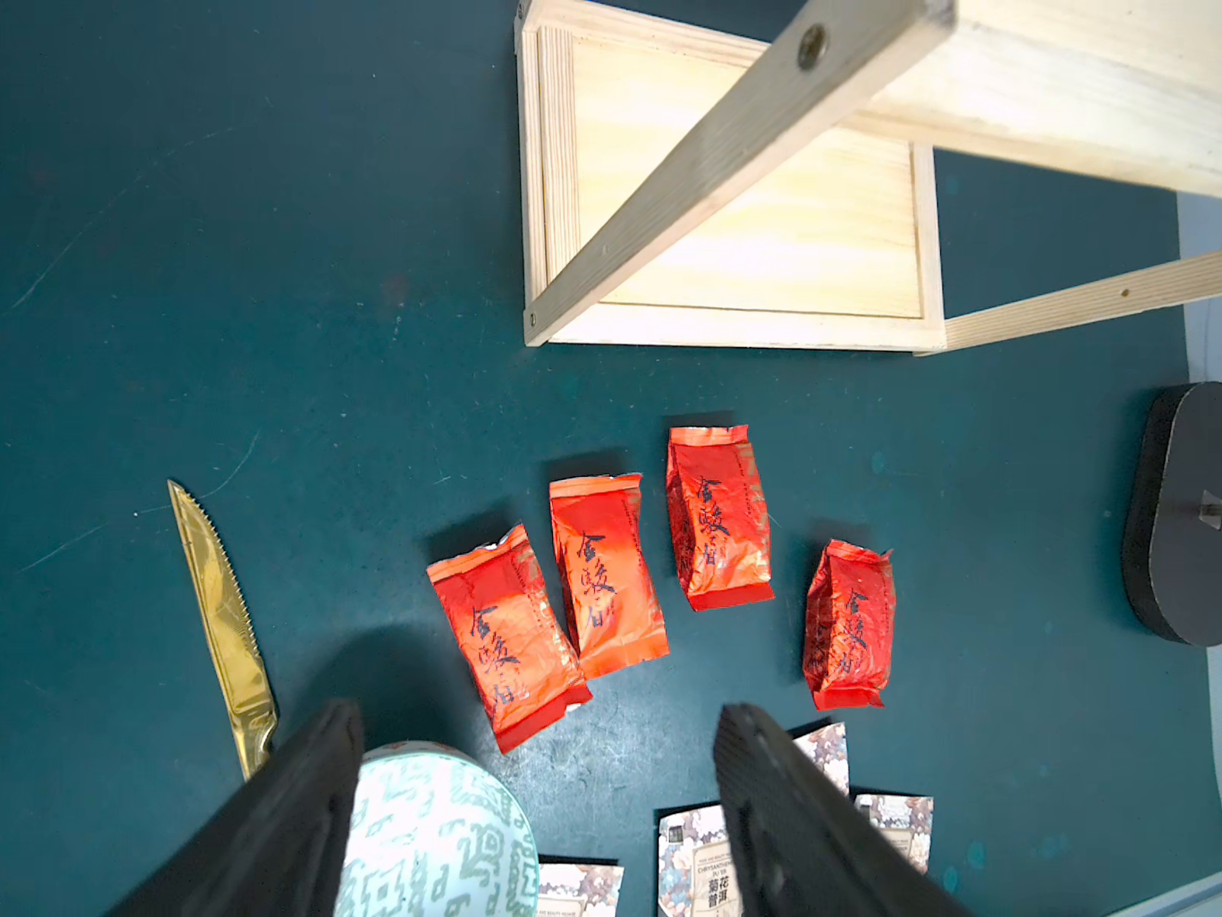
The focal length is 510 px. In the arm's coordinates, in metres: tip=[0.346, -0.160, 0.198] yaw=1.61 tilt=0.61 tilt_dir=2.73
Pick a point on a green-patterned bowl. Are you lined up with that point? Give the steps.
Green-patterned bowl: pixel (438, 851)
Spot straight below the gripper: (442, 575)
Error right in the image ~ -0.001 m
Error up in the image ~ -0.129 m
Image right, in the arm's axes = (cos(yaw), sin(yaw)) = (cos(1.61), sin(1.61)) = (-0.039, 0.999)
Image up, in the arm's axes = (-sin(yaw), cos(yaw)) = (-0.999, -0.039)
Move = error right * image right + error up * image up = -0.001 * (-0.039, 0.999) + (-0.129) * (-0.999, -0.039) = (0.129, 0.004) m
Goal = tip + move = (0.346, -0.160) + (0.129, 0.004) = (0.475, -0.156) m
Length of the move = sqrt(0.129**2 + 0.004**2) = 0.129 m
Lined up (within 0.02 m)? 0.129 >= 0.02, so no
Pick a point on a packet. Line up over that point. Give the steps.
Packet: pixel (713, 485)
Spot straight below the gripper: (442, 575)
Error right in the image ~ 0.157 m
Error up in the image ~ 0.041 m
Image right, in the arm's axes = (cos(yaw), sin(yaw)) = (cos(1.61), sin(1.61)) = (-0.039, 0.999)
Image up, in the arm's axes = (-sin(yaw), cos(yaw)) = (-0.999, -0.039)
Move = error right * image right + error up * image up = 0.157 * (-0.039, 0.999) + 0.041 * (-0.999, -0.039) = (-0.047, 0.155) m
Goal = tip + move = (0.346, -0.160) + (-0.047, 0.155) = (0.299, -0.005) m
Length of the move = sqrt((-0.047)**2 + 0.155**2) = 0.162 m
Lined up to begin with (within 0.02 m)? 0.162 >= 0.02, so no
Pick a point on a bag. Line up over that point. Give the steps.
Bag: pixel (612, 606)
Spot straight below the gripper: (442, 575)
Error right in the image ~ 0.090 m
Error up in the image ~ -0.020 m
Image right, in the arm's axes = (cos(yaw), sin(yaw)) = (cos(1.61), sin(1.61)) = (-0.039, 0.999)
Image up, in the arm's axes = (-sin(yaw), cos(yaw)) = (-0.999, -0.039)
Move = error right * image right + error up * image up = 0.090 * (-0.039, 0.999) + (-0.020) * (-0.999, -0.039) = (0.016, 0.091) m
Goal = tip + move = (0.346, -0.160) + (0.016, 0.091) = (0.362, -0.069) m
Length of the move = sqrt(0.016**2 + 0.091**2) = 0.092 m
Lined up to begin with (within 0.02 m)? 0.092 >= 0.02, so no
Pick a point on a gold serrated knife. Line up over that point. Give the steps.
Gold serrated knife: pixel (220, 597)
Spot straight below the gripper: (442, 575)
Error right in the image ~ -0.103 m
Error up in the image ~ -0.006 m
Image right, in the arm's axes = (cos(yaw), sin(yaw)) = (cos(1.61), sin(1.61)) = (-0.039, 0.999)
Image up, in the arm's axes = (-sin(yaw), cos(yaw)) = (-0.999, -0.039)
Move = error right * image right + error up * image up = -0.103 * (-0.039, 0.999) + (-0.006) * (-0.999, -0.039) = (0.010, -0.103) m
Goal = tip + move = (0.346, -0.160) + (0.010, -0.103) = (0.356, -0.263) m
Length of the move = sqrt(0.010**2 + (-0.103)**2) = 0.103 m
Lined up to begin with (within 0.02 m)? 0.103 >= 0.02, so no
